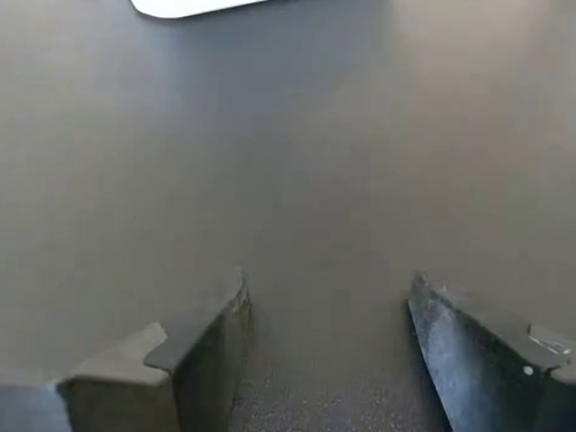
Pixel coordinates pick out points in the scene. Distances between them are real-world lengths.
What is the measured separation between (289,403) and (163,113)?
0.122 m

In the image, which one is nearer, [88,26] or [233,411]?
[233,411]

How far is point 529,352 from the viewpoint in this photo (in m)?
0.062

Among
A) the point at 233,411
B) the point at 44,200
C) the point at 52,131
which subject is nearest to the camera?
the point at 233,411

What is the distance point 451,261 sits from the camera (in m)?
0.118

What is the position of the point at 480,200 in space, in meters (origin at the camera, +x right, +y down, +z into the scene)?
(0.065, -0.005, 0.133)

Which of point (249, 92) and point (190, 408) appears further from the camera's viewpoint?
point (249, 92)

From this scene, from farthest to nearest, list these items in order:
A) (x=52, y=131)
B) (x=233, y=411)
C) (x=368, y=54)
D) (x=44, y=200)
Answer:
(x=368, y=54)
(x=52, y=131)
(x=44, y=200)
(x=233, y=411)

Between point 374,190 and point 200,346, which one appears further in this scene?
point 374,190

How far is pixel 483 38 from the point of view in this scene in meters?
0.202

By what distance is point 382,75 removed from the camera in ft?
0.591

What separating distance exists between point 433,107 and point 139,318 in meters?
0.137

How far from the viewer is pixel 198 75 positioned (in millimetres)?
181

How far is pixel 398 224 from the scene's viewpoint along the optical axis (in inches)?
5.01

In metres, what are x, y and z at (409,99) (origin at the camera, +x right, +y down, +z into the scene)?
(0.052, -0.050, 0.169)

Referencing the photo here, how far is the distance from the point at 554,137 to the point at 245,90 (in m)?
0.127

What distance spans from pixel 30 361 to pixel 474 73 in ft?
0.656

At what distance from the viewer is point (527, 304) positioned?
0.109m

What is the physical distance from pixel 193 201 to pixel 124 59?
0.101m

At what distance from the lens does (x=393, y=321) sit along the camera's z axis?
0.108m

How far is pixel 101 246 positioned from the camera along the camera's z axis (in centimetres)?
12.3

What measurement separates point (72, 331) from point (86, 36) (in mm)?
163

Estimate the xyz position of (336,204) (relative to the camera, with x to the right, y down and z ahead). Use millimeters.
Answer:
(16, -4, 132)
